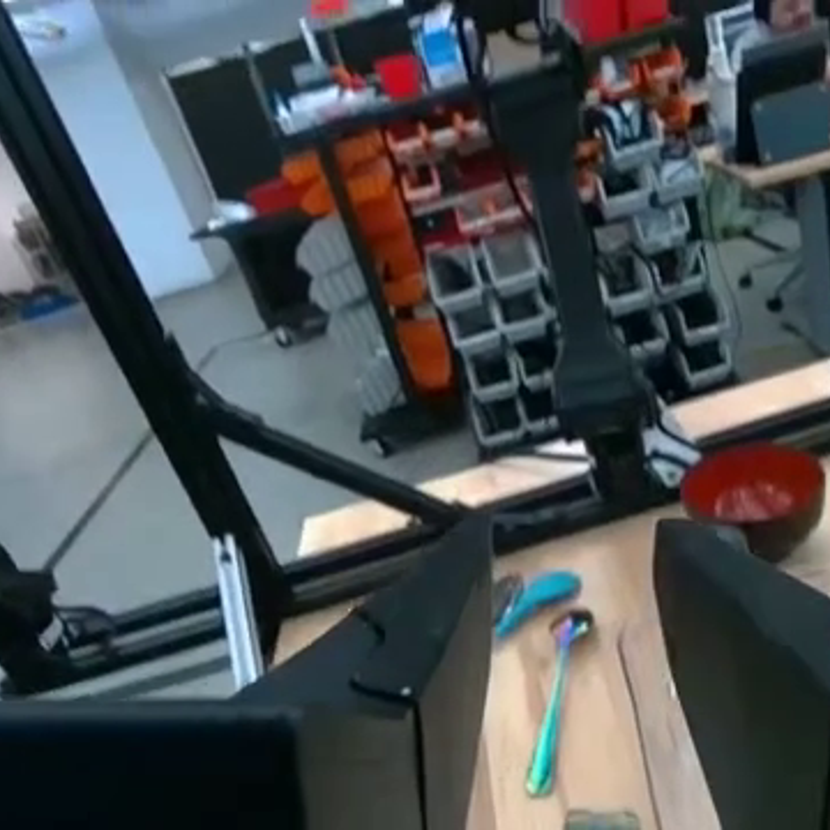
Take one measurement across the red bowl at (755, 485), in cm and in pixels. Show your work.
Real size ~ 11.0 cm
Opposite edges: (703, 459), (817, 524)
Size in pixels = sqrt((817 - 703)**2 + (524 - 459)**2) = 131 px
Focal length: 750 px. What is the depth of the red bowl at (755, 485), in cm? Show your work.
Depth = focal length * real size / size in pixels = 750 * 11.0 / 131 = 63.0 cm
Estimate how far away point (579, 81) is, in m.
0.595
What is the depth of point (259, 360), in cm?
443.8
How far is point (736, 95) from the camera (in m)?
2.111
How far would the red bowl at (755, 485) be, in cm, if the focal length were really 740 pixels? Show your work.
Depth = focal length * real size / size in pixels = 740 * 11.0 / 131 = 62.1 cm
